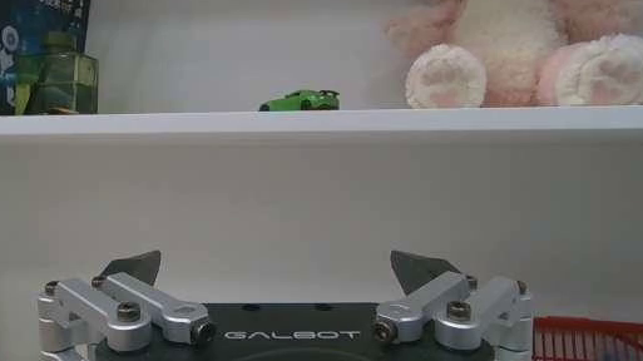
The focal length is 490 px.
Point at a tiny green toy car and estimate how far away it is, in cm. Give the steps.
Position in the image: (303, 99)
Opposite edges: (269, 100), (337, 99)
Apparent size = √((337 - 269)² + (100 - 99)²) = 68 px
Real size ≈ 6.5 cm
Distance = focal length · real size / apparent size = 490 · 6.5 / 68 = 46.8 cm
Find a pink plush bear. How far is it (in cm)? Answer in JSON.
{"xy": [513, 36], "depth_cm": 48.4}
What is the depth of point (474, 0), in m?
0.53
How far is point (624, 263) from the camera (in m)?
0.58
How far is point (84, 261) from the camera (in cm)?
71.3
